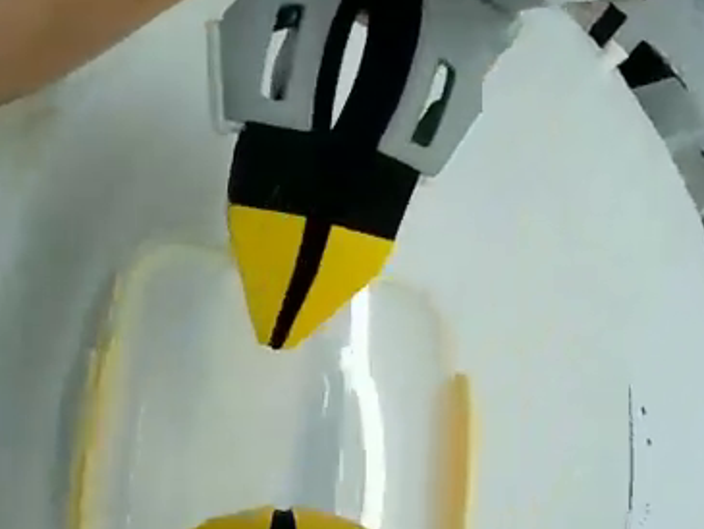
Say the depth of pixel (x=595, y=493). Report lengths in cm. Roughly 25.9cm from the viewpoint.
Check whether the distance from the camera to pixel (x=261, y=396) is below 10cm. No.
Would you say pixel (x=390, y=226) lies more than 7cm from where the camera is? Yes.
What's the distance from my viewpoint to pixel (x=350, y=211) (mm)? Roughly 113mm from the viewpoint.
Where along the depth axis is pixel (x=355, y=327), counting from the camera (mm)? About 241mm.
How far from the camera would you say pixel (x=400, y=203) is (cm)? About 11.7cm.
